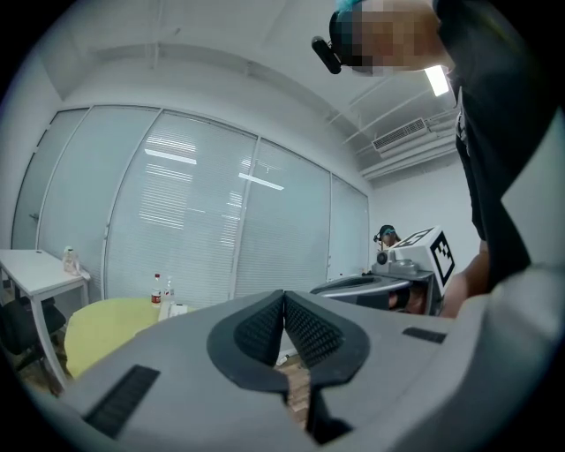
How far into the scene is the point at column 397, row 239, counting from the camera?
About 1436 millimetres
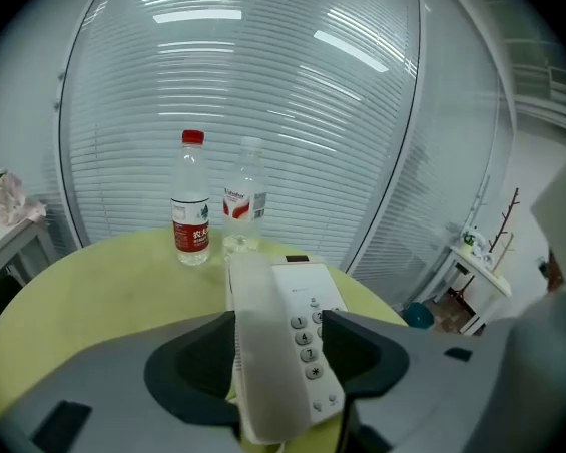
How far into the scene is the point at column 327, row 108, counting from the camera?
About 355 millimetres
